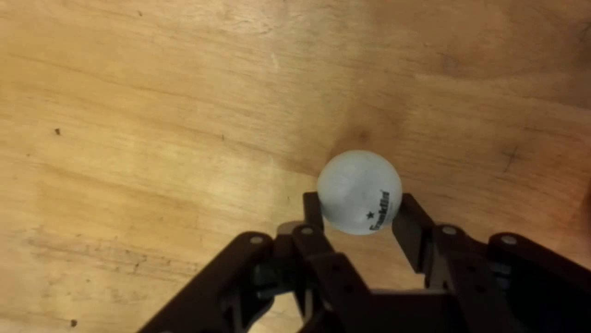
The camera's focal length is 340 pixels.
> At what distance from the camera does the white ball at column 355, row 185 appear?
15.7 cm
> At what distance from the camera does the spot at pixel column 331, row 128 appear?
21.1 cm
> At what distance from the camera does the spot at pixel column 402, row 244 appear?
15.7 cm
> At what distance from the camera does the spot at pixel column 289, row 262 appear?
11.7 cm
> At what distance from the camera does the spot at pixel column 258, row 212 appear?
22.5 cm
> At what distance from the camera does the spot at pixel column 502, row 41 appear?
19.5 cm
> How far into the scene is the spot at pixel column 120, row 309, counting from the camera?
24.8 cm
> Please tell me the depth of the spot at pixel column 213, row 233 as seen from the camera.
23.1 cm
